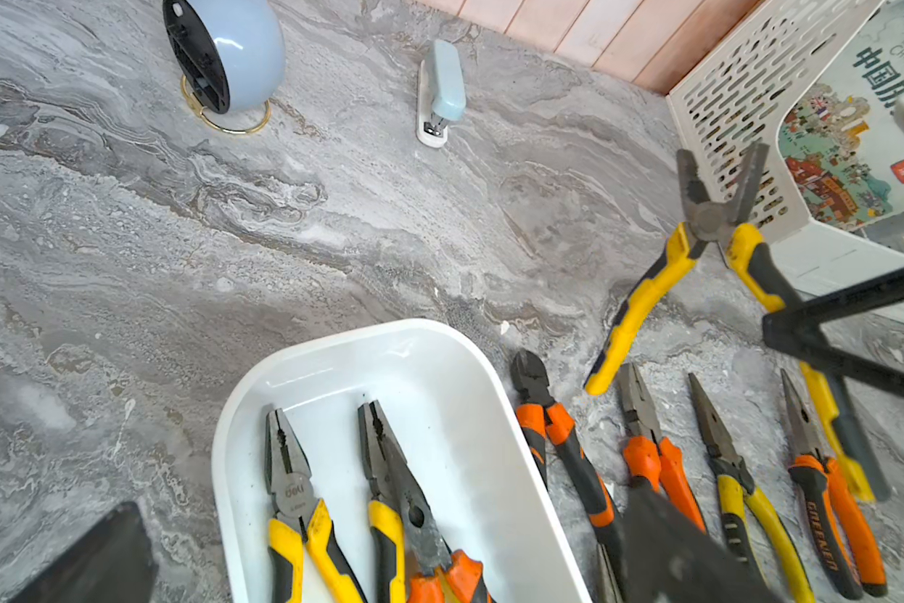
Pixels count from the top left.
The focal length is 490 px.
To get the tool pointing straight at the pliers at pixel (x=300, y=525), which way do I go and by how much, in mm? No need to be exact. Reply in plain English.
Go 45 mm to the left and 150 mm down.
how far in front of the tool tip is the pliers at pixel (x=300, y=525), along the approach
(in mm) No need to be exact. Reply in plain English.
Close to 100 mm.
